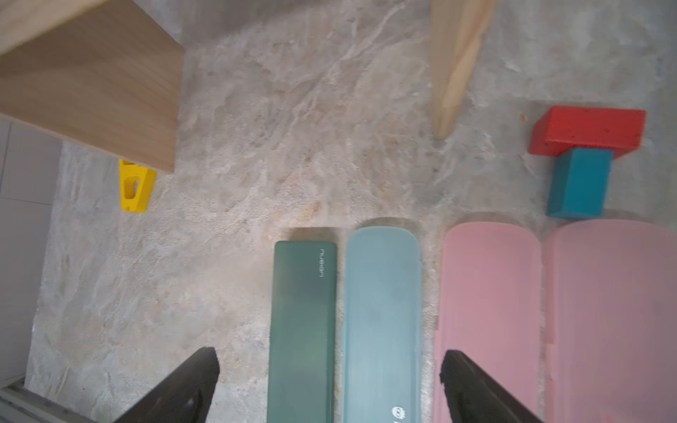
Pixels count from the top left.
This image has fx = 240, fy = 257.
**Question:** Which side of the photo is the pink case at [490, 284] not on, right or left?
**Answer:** Left.

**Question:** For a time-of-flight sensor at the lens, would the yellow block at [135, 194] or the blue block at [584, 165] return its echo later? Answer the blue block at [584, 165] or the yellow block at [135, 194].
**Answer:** The yellow block.

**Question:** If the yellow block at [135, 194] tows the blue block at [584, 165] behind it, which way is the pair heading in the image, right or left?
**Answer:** Left.

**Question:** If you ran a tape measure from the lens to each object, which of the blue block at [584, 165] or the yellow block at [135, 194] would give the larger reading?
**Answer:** The yellow block.

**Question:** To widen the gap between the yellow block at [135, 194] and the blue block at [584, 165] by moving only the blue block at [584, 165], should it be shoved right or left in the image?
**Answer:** Right.

